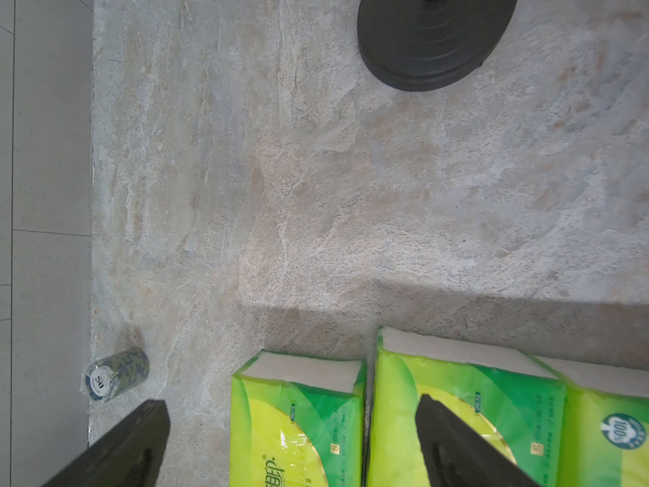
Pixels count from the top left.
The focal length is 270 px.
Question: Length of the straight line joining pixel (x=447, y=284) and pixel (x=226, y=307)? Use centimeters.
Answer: Around 19.8 cm, point to point.

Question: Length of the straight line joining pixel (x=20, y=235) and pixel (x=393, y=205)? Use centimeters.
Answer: Around 41.0 cm, point to point.

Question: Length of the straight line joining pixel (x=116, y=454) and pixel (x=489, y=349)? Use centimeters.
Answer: Around 21.8 cm, point to point.

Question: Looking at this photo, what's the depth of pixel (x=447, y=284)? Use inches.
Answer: The depth is 8.9 in.

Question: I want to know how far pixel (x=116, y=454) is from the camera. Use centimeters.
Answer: Maybe 6.0 cm.

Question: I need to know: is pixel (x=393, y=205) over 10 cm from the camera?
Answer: yes

